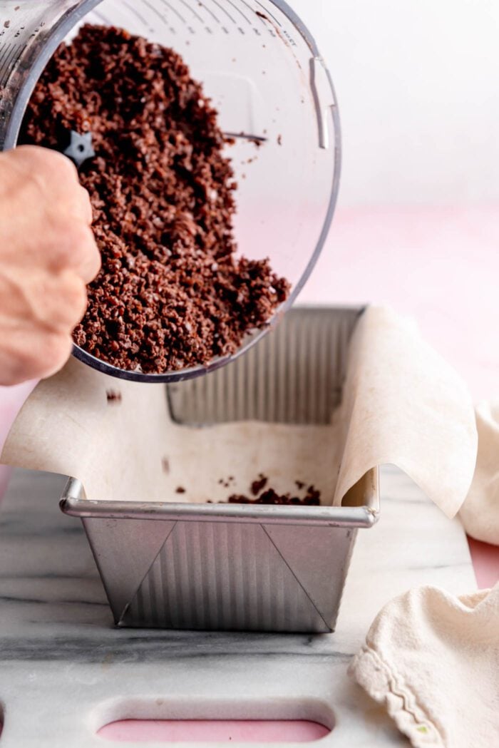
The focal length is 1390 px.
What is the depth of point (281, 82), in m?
0.686
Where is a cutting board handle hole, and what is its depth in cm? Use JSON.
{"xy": [212, 720], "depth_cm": 59.3}
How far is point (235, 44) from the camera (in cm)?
68.6
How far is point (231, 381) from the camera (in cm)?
77.5
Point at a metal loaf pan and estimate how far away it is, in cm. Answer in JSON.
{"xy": [240, 536], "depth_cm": 58.6}
